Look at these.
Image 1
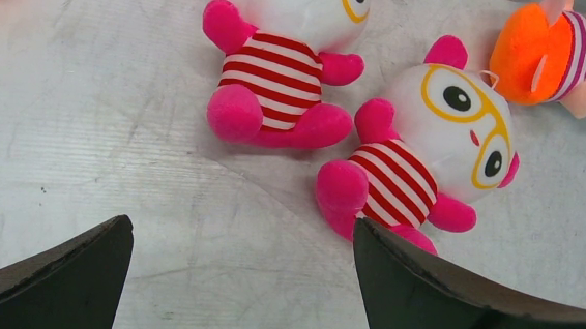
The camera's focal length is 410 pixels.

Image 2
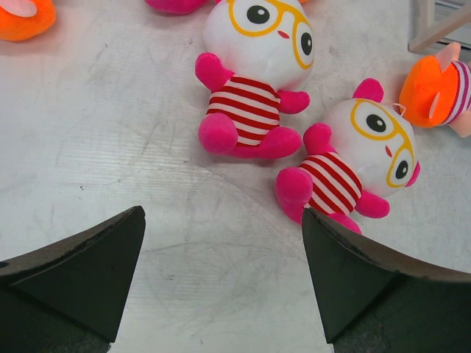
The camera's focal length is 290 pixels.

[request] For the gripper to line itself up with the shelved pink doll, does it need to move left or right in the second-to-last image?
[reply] Right
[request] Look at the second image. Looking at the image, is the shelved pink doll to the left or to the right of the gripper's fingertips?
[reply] Right
